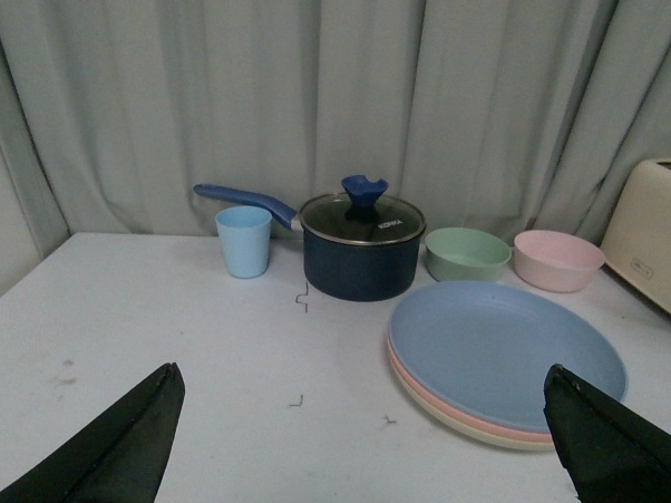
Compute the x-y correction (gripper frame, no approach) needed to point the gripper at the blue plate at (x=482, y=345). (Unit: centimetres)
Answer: right: 17.8 centimetres, down: 24.4 centimetres
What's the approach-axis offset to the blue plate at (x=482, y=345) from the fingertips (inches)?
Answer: 12.2 inches
